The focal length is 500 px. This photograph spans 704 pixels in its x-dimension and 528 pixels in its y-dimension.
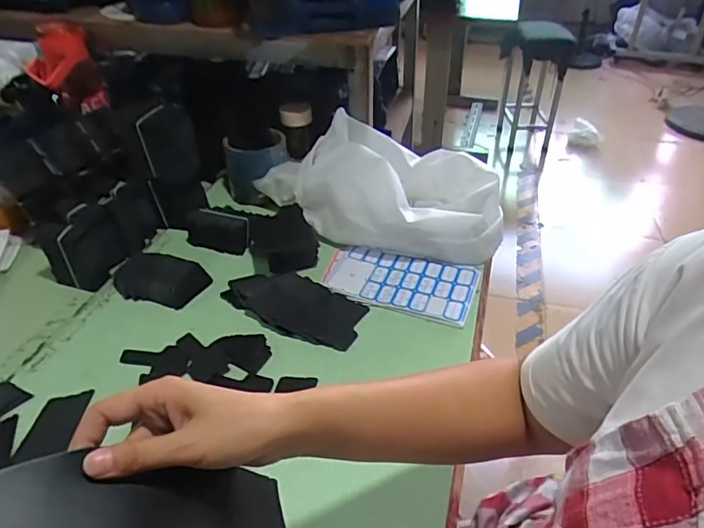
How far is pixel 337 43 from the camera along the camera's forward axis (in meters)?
0.753

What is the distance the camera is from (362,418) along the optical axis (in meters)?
0.363

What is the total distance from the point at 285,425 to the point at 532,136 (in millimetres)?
2683

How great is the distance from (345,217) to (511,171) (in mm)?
2039

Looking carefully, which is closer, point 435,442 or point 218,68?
point 435,442

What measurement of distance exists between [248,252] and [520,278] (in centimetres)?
134.1

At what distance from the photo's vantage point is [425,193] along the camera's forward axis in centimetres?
85.7

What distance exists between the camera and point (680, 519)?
0.645 feet

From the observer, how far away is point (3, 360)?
649mm

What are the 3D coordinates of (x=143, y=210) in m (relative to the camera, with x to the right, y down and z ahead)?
(-0.328, -0.085, 0.819)

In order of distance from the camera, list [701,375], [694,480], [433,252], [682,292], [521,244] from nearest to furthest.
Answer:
[694,480] → [701,375] → [682,292] → [433,252] → [521,244]

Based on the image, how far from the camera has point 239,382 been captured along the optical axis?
1.999ft

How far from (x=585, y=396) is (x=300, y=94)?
0.798 metres

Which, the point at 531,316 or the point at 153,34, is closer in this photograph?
the point at 153,34

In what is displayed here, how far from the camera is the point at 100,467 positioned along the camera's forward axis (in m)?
0.310

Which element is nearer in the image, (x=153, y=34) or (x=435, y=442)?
(x=435, y=442)

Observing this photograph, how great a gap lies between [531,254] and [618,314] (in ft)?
5.712

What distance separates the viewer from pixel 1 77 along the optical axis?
56.99 inches

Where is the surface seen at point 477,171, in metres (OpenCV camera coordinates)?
(0.211, -0.155, 0.833)

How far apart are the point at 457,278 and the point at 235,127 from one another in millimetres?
477

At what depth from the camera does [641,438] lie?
0.721 feet

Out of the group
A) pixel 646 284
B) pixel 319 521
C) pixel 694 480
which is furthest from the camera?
pixel 319 521

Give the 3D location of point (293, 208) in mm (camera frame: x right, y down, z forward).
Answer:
(-93, -89, 823)
